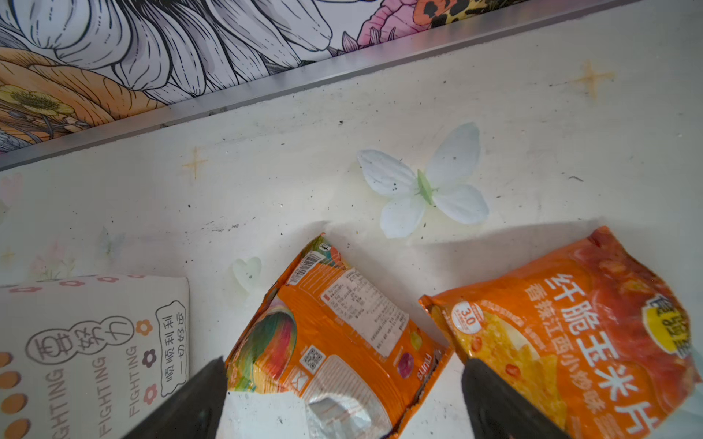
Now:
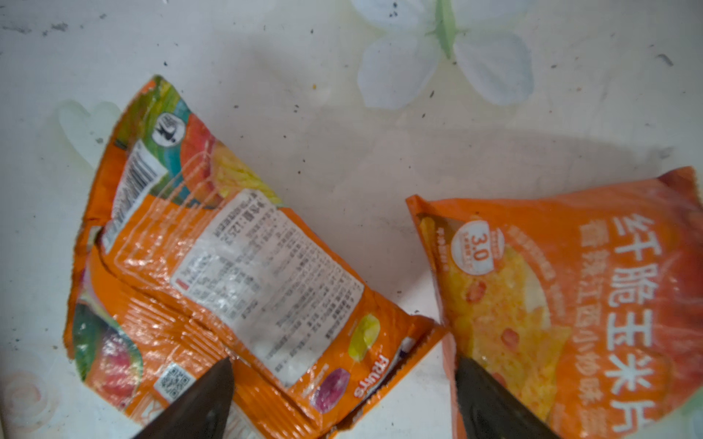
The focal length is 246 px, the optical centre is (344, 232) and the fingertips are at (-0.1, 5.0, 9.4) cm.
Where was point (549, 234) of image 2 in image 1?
[507, 299]
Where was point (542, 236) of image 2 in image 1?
[503, 301]
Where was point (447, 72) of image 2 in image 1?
[431, 211]
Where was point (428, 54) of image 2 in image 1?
[418, 204]
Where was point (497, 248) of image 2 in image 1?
[479, 314]
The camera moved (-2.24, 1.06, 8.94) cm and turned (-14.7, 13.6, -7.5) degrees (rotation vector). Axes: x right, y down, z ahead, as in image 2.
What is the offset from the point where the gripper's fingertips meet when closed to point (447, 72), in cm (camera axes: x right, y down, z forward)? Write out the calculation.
In image 1: (431, 211)
Lens distortion: small
With the camera's turn undone = (431, 211) rotated by (14.7, -13.6, 7.5) degrees = (378, 155)
Shift in y = 155 - 72 = 83 px
Pixels from centre = 155 - 232 = -77 px
Depth = (focal length * move down - pixels from centre * move ahead) / shift = (246 * 1.06 - (-77) * 8.94) / 83 = (260.76 - (-688.38)) / 83 = 949.14 / 83 = 11.4 cm
Right of the camera ~ 4.8 cm
Down from the camera ~ -7.0 cm
From the fingertips = (right, down, depth) - fingertips = (4.8, -7.0, 11.4) - (-0.1, 5.0, 9.4) = (4.9, -12.0, 2.0) cm
Is that point where the fingertips would close? no
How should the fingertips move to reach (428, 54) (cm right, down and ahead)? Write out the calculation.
In image 1: (418, 204)
Lens distortion: small, but non-square pixels can throw off triangulation
Depth ~ 12.2 cm
Right of the camera ~ 4.2 cm
Down from the camera ~ -8.3 cm
From the fingertips = (right, down, depth) - fingertips = (4.2, -8.3, 12.2) - (-0.1, 5.0, 9.4) = (4.3, -13.3, 2.8) cm
Is that point where the fingertips would close? no
